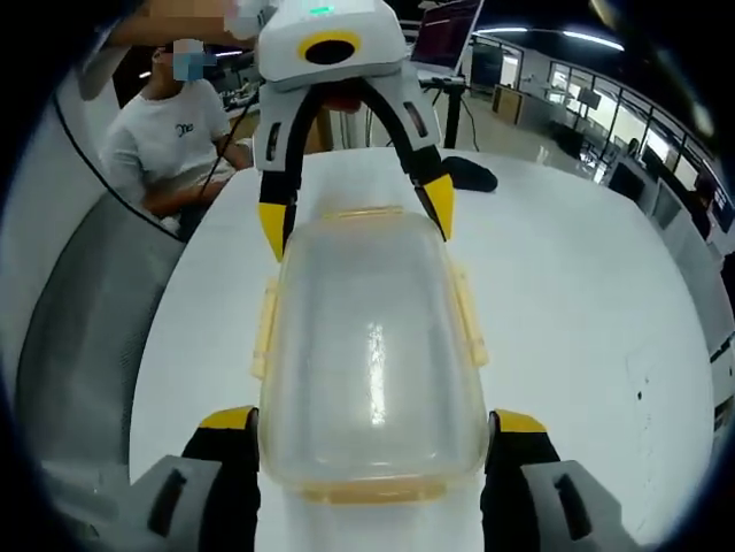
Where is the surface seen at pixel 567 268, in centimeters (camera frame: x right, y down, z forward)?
(25.2, -3.2, 22.9)

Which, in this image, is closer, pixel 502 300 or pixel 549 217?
pixel 502 300

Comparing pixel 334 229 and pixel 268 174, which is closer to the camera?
pixel 268 174

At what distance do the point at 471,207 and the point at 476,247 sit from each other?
79 mm

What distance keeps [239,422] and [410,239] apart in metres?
0.146

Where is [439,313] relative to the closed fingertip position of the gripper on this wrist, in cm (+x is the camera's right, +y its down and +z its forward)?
(2.8, -4.4, 0.4)

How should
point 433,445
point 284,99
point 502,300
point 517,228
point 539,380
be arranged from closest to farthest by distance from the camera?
point 433,445, point 284,99, point 539,380, point 502,300, point 517,228

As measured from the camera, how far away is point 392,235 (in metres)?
0.162

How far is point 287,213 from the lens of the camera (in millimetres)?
152

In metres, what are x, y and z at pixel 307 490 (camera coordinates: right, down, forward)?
(-0.028, 0.091, 0.081)

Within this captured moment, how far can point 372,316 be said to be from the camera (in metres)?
0.133

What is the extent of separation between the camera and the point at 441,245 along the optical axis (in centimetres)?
15.9

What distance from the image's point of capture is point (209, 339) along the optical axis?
0.203 m

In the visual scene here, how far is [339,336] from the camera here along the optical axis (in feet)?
0.419

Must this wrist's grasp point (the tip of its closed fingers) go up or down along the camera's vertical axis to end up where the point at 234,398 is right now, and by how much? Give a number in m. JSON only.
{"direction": "down", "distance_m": 0.035}

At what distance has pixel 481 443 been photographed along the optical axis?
3.44 inches

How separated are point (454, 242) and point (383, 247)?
134 mm

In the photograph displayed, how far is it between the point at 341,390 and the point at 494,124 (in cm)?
434.2

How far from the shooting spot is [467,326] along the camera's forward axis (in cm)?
12.4

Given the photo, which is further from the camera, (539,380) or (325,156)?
(325,156)

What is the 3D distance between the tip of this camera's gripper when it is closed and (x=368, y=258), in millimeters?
84

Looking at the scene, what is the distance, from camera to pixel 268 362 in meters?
0.117

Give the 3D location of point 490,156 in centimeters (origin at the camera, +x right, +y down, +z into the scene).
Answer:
(25.4, -28.5, 39.9)

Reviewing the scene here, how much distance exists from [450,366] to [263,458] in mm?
103

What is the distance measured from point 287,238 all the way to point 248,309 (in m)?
0.103

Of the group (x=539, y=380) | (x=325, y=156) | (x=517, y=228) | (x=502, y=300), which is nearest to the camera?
(x=539, y=380)

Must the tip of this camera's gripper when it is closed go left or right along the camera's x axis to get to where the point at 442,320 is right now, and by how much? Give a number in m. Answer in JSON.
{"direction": "right", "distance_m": 0.029}
